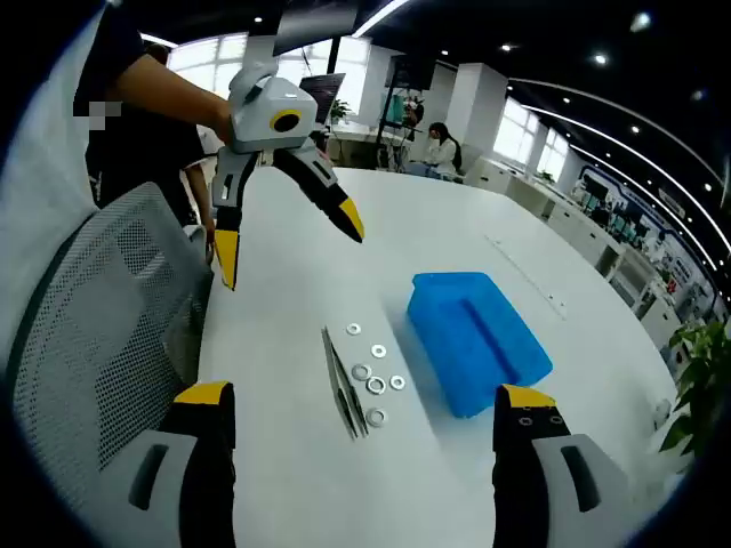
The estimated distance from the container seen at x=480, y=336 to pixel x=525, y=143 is 6.23 metres.
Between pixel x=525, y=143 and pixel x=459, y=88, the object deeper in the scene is pixel x=525, y=143.
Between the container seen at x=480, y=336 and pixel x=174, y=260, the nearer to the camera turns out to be pixel x=174, y=260.
